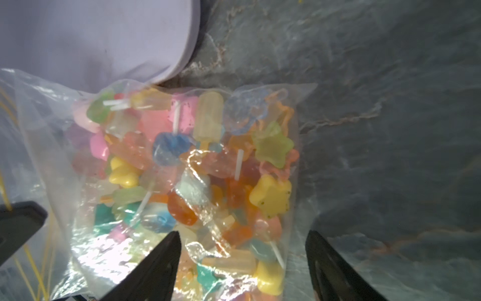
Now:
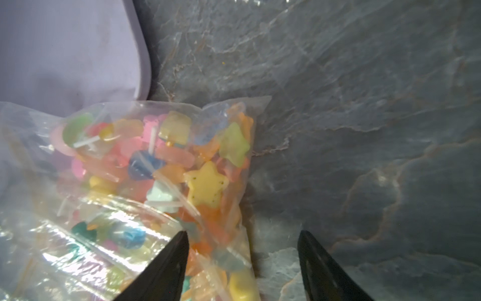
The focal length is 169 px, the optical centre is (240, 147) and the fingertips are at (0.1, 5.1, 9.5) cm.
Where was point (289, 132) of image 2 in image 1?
[385, 94]
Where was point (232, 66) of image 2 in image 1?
[312, 5]
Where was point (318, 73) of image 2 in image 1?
[449, 10]
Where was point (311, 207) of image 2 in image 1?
[397, 190]
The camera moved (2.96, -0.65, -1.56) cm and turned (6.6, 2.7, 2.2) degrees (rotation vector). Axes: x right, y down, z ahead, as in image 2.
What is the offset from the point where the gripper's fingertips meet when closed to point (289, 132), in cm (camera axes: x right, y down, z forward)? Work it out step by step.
In image 1: (385, 94)
Lens distortion: small
Corrected for the turn = (385, 94) rotated by (-6.6, -2.7, -2.2) degrees = (366, 111)
Disparity in x = 366 - 289 = 77 px
Pixels from centre = 366 - 240 = 126 px
Depth = (focal length * move right - pixels from centre * move ahead) / disparity = (169 * 2.96 - 126 * (-1.56)) / 77 = (500.24 - (-196.56)) / 77 = 696.8 / 77 = 9.0 cm
Right of the camera = (x - centre x) * depth / focal length = (289 - 240) * 9.0 / 169 = 2.6 cm
Down from the camera = (y - centre y) * depth / focal length = (132 - 147) * 9.0 / 169 = -0.8 cm
From the fingertips = (right, down, depth) - fingertips = (2.6, -0.8, 9.0) - (0.1, 5.1, 9.5) = (2.5, -5.9, -0.5) cm
Is that point where the fingertips would close? no
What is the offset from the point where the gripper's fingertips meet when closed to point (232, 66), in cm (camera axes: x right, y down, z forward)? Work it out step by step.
In image 1: (312, 5)
Lens distortion: small
Corrected for the turn = (312, 5) rotated by (-6.6, -2.7, -2.2) degrees = (293, 35)
Disparity in x = 293 - 232 = 61 px
Pixels from centre = 293 - 240 = 53 px
Depth = (focal length * move right - pixels from centre * move ahead) / disparity = (169 * 2.96 - 53 * (-1.56)) / 61 = (500.24 - (-82.68)) / 61 = 582.92 / 61 = 9.6 cm
Right of the camera: about -0.5 cm
Down from the camera: about -4.3 cm
From the fingertips = (right, down, depth) - fingertips = (-0.5, -4.3, 9.6) - (0.1, 5.1, 9.5) = (-0.6, -9.4, 0.1) cm
Is that point where the fingertips would close? no
